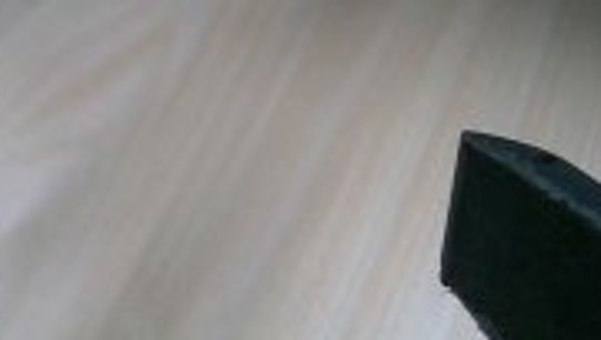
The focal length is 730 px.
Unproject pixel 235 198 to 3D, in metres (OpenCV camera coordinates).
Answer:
(-0.022, 0.009, 0.242)

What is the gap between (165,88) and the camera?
0.848ft

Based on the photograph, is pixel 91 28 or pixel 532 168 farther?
pixel 91 28

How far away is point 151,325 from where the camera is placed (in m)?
0.21

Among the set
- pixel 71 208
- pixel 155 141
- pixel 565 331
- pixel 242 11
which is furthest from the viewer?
pixel 242 11

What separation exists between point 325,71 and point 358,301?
0.09 metres

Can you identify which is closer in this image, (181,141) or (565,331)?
(565,331)

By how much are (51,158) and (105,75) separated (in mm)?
41

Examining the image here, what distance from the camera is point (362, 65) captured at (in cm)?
28.7

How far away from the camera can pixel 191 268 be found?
226mm

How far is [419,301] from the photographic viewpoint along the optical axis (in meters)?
0.24

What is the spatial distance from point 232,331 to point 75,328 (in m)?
0.05

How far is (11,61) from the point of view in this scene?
9.77 inches

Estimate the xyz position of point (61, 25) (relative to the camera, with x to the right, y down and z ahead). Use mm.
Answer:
(-90, -55, 262)

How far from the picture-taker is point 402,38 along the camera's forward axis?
299mm

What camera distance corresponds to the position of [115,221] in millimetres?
227

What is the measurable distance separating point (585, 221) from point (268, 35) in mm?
213

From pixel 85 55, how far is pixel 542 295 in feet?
0.68

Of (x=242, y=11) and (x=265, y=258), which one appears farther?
(x=242, y=11)

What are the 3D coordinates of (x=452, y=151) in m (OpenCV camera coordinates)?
(0.052, -0.007, 0.275)

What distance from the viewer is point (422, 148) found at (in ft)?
0.90

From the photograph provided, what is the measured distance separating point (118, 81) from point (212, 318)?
93 millimetres

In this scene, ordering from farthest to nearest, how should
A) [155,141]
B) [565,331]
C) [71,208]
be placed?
[155,141], [71,208], [565,331]
